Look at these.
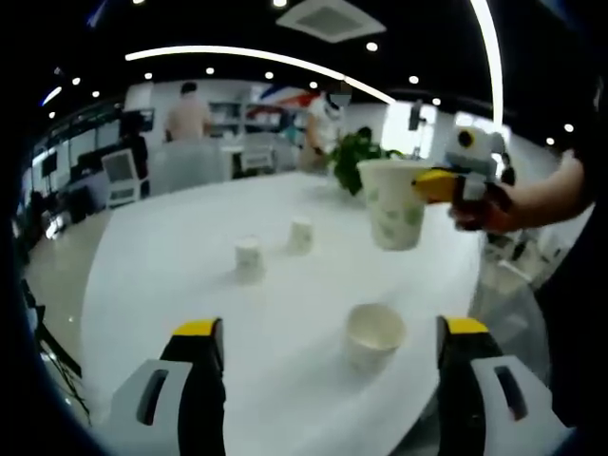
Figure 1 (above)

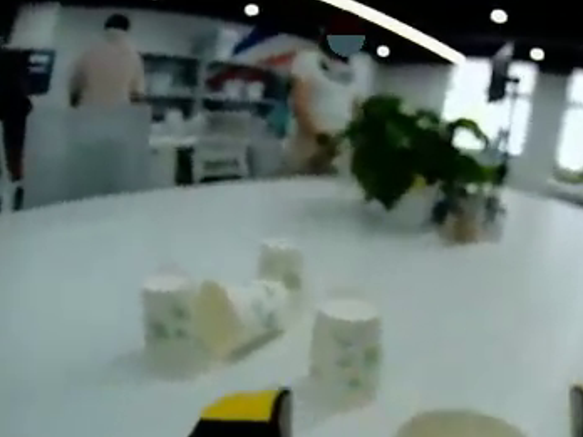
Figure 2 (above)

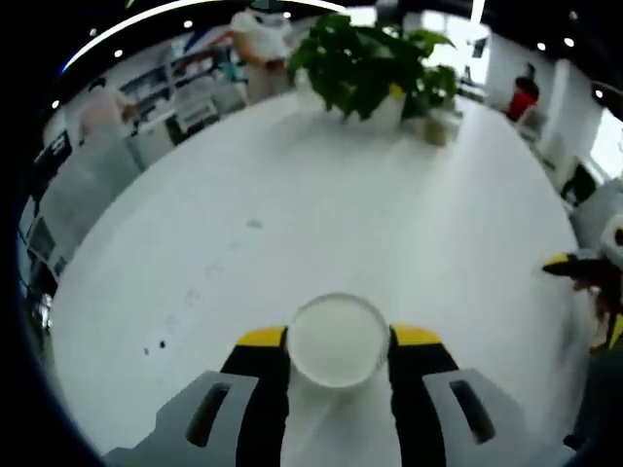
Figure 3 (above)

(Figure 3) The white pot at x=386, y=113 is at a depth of 38.5 cm.
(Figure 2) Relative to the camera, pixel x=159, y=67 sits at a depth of 454.7 cm.
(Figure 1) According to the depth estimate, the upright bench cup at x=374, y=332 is 21.6 cm from the camera.
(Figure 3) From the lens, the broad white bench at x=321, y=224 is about 25.9 cm away.
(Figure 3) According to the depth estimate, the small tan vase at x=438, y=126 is 38.1 cm from the camera.
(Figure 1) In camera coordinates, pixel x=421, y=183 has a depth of 15.2 cm.
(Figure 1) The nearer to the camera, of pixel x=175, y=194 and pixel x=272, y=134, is pixel x=175, y=194.
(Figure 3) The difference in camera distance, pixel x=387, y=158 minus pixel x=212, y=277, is 15.0 cm.
